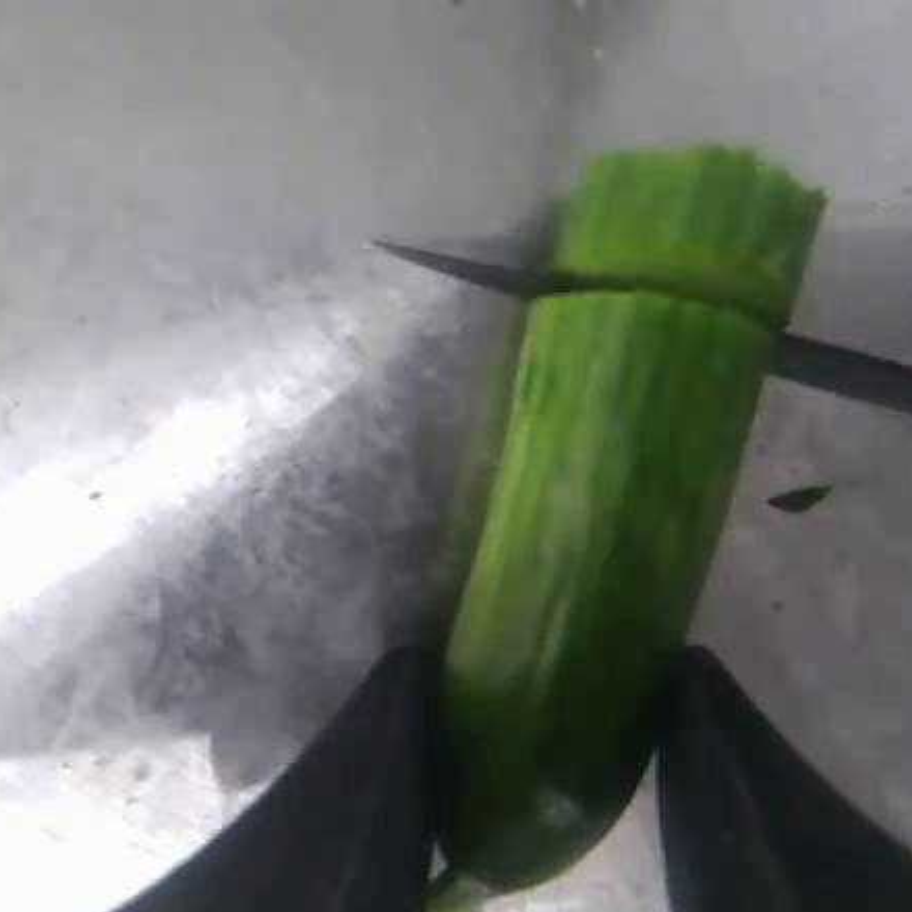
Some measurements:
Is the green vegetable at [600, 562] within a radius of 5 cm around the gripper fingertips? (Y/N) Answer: Y.
